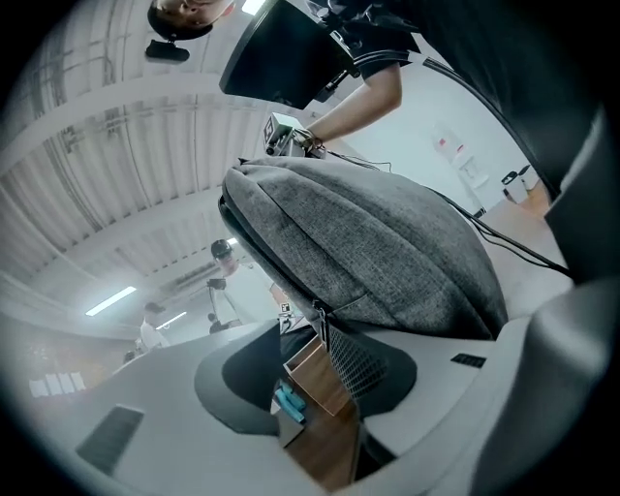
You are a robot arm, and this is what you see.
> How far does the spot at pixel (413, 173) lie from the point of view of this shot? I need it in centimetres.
156.4 cm
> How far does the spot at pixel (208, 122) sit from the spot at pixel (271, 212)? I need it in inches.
79.3 in
